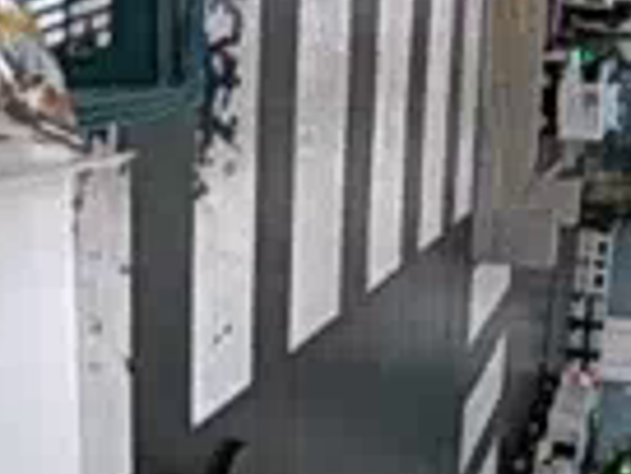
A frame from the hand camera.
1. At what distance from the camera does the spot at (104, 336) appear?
226.4 centimetres.
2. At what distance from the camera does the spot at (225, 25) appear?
271.9 centimetres.
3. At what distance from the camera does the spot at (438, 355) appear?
600.2 centimetres.
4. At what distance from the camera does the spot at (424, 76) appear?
496.7 centimetres.
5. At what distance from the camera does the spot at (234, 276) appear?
292.7 centimetres.
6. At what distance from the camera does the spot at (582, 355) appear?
1336.0 centimetres.
